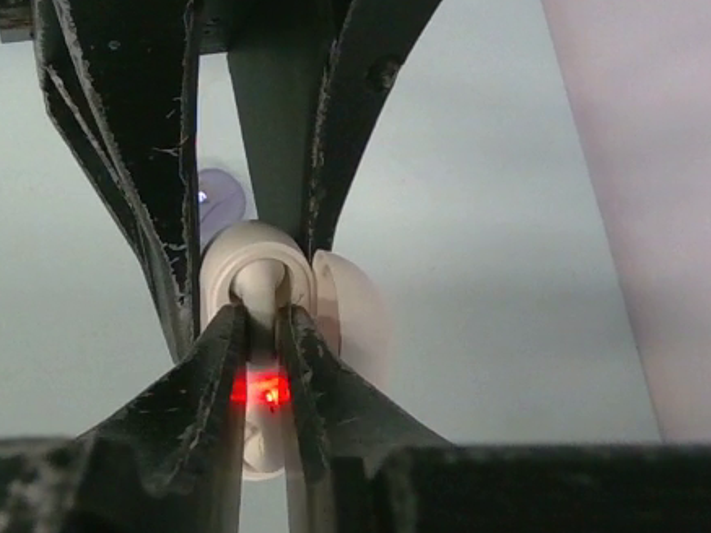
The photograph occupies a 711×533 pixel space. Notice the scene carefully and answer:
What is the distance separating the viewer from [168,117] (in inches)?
4.81

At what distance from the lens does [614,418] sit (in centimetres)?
62.1

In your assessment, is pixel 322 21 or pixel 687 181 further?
pixel 687 181

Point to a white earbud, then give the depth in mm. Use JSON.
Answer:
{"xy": [262, 283], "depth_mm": 146}

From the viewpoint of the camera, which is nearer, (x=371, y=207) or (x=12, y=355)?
(x=12, y=355)

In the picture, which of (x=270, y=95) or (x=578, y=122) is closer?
(x=270, y=95)

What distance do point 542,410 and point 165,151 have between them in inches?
20.08

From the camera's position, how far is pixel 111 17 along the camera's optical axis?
100 millimetres

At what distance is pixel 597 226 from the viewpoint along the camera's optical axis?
0.69 metres

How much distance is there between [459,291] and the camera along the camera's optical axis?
1.892 feet

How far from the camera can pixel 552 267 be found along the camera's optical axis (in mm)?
640

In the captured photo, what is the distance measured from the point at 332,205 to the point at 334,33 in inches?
1.64

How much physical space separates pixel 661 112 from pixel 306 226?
0.58m

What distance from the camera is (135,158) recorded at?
125 millimetres

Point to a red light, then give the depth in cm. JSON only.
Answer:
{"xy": [266, 392], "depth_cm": 14.8}

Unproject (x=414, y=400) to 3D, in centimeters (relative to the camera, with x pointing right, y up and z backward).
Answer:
(4.0, -9.7, -52.4)

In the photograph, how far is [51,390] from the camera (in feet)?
1.29

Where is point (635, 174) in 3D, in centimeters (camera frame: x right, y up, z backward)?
(25.3, 8.5, -67.4)

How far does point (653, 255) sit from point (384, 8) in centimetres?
59.6
